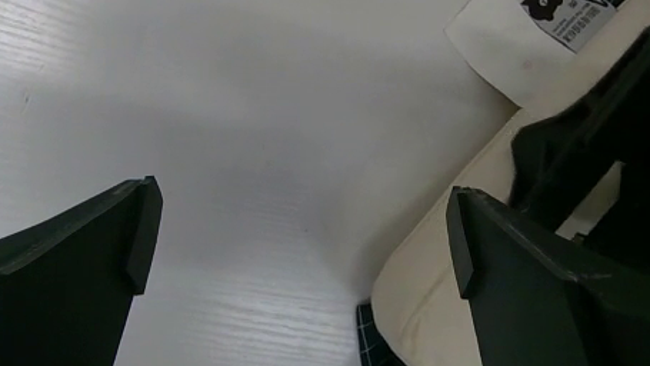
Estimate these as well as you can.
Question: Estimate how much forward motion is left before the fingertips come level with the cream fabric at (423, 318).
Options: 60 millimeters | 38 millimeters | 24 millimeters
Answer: 24 millimeters

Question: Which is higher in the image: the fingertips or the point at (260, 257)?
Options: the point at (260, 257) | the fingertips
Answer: the fingertips

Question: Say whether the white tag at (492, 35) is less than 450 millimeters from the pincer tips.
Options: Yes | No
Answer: Yes

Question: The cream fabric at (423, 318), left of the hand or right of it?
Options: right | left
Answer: right

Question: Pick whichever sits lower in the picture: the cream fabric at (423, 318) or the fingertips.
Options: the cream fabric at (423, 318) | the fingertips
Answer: the cream fabric at (423, 318)

